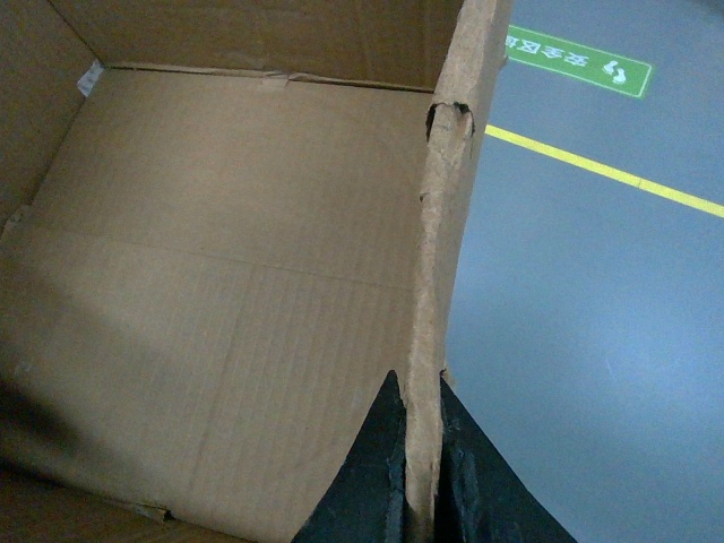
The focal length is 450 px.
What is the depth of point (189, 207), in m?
0.300
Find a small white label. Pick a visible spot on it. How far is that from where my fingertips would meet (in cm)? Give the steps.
Where the fingertips would meet: at (410, 383), depth ≈ 10.1 cm
Small white label: at (89, 78), depth ≈ 34.6 cm
Ahead = object depth - fingertip depth = 34.6 - 10.1 = 24.5 cm
Right of the fingertips ≈ -22.5 cm
Down from the fingertips ≈ -17.9 cm
Distance = √(ahead² + right² + down²) = √(24.5² + (-22.5)² + (-17.9)²) = 37.8 cm
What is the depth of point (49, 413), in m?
0.263
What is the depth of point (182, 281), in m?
0.281
